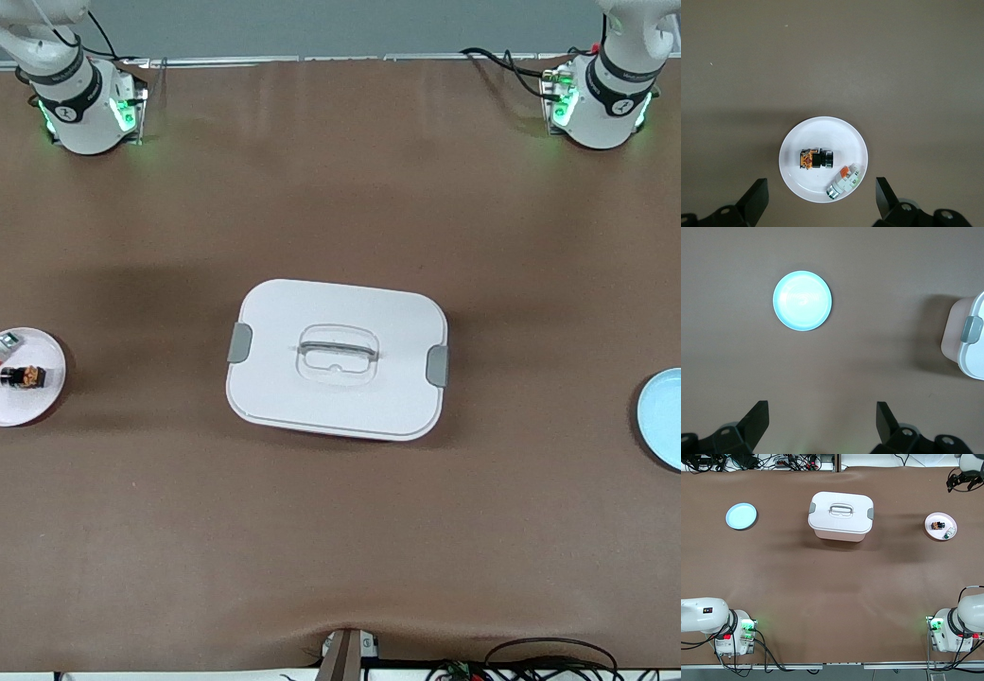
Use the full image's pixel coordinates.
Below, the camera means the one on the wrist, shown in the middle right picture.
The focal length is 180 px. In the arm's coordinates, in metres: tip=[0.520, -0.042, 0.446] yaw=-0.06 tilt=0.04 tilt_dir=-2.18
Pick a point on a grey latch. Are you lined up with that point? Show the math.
Grey latch: pixel (971, 330)
Spot straight below the gripper: (834, 344)
Error right in the image ≈ 0.335 m
Error up in the image ≈ 0.053 m
Image right, in the arm's axes = (cos(yaw), sin(yaw)) = (cos(-0.06), sin(-0.06)) = (0.998, -0.060)
Image up, in the arm's axes = (-sin(yaw), cos(yaw)) = (0.060, 0.998)
Move = error right · image right + error up · image up = 0.335 · (0.998, -0.060) + 0.053 · (0.060, 0.998) = (0.338, 0.033) m
Goal = tip + move = (0.520, -0.042) + (0.338, 0.033) = (0.858, -0.009) m
Length of the move = √(0.338² + 0.033²) = 0.340 m
Lined up (within 0.02 m)? 0.340 ≥ 0.02, so no
